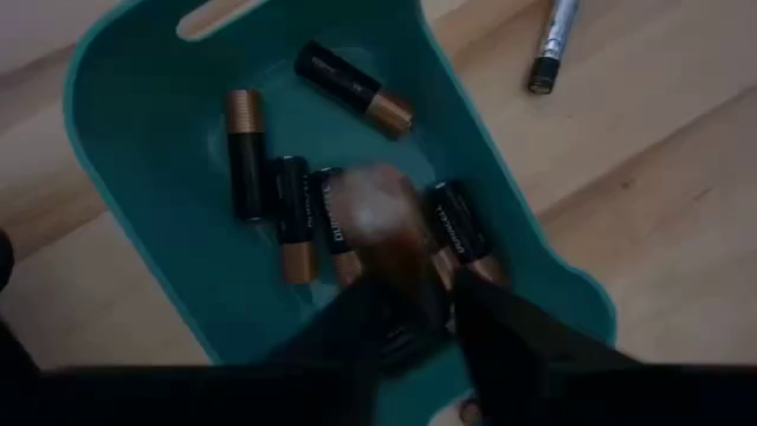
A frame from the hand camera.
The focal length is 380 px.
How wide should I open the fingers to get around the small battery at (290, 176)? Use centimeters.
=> 1.5 cm
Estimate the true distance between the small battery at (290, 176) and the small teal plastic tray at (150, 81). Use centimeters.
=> 5.3 cm
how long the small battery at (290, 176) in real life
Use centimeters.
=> 4.9 cm
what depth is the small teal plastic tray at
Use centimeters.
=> 11.6 cm
